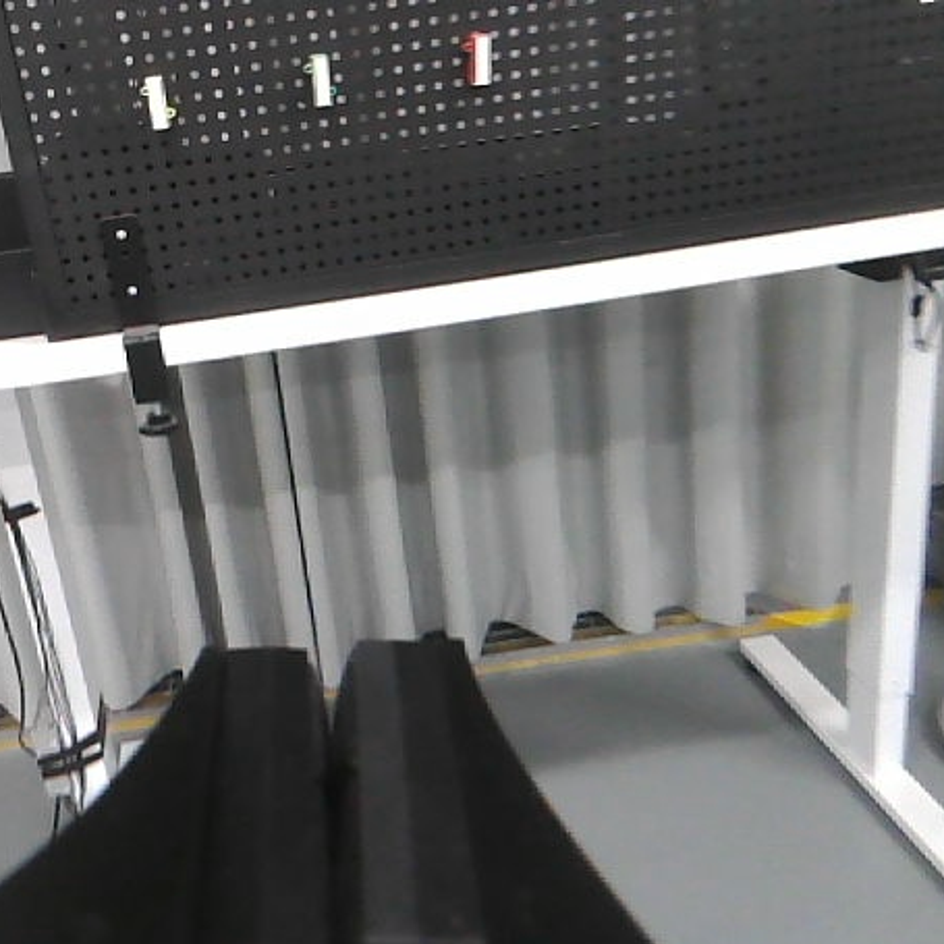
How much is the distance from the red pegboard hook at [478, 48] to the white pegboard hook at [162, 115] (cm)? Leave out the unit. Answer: 24.9
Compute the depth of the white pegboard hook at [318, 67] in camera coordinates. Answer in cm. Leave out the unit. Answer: 78.6
